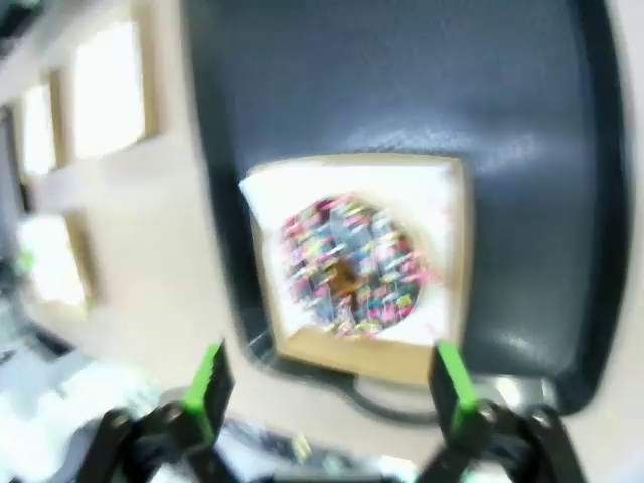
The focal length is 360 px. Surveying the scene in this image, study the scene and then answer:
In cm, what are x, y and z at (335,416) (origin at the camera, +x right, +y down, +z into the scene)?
(1.2, 16.1, 33.2)

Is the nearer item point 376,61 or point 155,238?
point 376,61

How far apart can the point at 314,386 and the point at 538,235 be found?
0.24 meters

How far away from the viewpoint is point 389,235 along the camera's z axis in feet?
0.68

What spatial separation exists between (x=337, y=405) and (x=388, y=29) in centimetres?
31.3

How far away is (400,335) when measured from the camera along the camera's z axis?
0.762 ft

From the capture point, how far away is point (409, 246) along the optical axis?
20.6 cm

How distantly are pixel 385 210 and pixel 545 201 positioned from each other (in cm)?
10.1

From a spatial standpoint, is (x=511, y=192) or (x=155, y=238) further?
(x=155, y=238)

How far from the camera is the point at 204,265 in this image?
0.34 m

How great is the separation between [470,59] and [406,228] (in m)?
0.11

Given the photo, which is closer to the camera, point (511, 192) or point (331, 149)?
point (511, 192)

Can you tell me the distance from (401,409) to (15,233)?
83.6 cm

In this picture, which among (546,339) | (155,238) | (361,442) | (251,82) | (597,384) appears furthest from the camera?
(155,238)

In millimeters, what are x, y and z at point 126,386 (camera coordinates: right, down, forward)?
(-480, 331, 760)

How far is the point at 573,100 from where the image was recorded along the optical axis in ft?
0.55

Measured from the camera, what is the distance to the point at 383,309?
8.66 inches

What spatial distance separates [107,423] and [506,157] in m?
0.23

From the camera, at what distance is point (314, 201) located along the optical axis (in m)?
0.22

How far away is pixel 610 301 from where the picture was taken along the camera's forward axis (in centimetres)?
17.3

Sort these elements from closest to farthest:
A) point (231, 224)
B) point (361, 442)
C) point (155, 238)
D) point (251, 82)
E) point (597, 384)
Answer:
point (597, 384), point (251, 82), point (231, 224), point (361, 442), point (155, 238)

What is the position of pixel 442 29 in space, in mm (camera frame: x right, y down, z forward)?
(72, -135, 185)

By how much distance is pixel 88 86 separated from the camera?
34.2 centimetres
